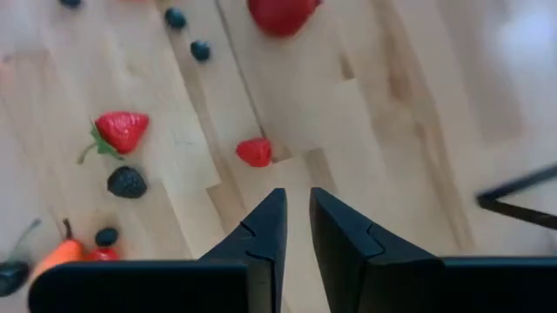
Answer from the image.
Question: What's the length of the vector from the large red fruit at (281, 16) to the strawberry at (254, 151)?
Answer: 9.7 cm.

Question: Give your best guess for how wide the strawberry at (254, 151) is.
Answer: 2.6 cm.

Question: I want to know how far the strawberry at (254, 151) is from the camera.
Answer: 21.1 cm.

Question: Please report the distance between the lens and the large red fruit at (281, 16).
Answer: 19.5 cm.

